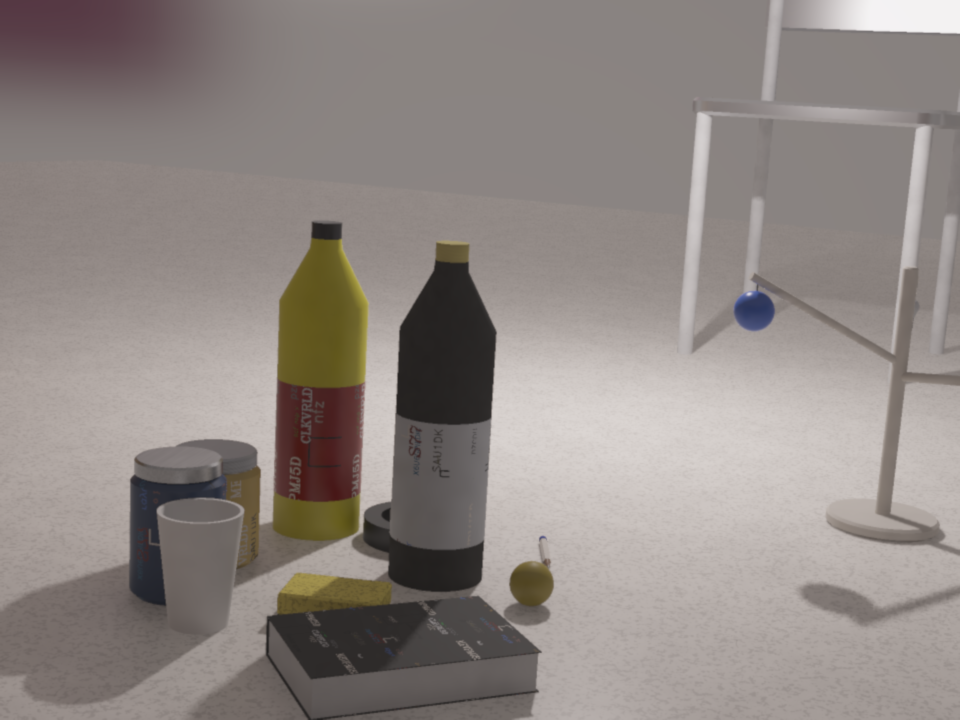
Q1. Which would the camera see as farther away: the cup at pixel (199, 561) or the ball at pixel (754, 311)?
A1. the ball

Q2. How much more depth does the bottle at pixel (320, 394) have than the spot at (273, 626)?
A2. roughly 0.27 meters

Q3. What's the depth of the spot at (313, 192) in this frame?
A3. roughly 5.88 meters

Q4. distance camera the spot at (959, 449)
A4. roughly 1.92 meters

